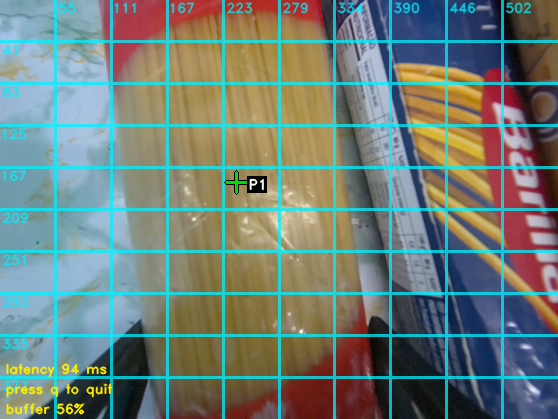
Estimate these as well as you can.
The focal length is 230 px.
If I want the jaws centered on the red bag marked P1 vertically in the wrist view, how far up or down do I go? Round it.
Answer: 6 cm up
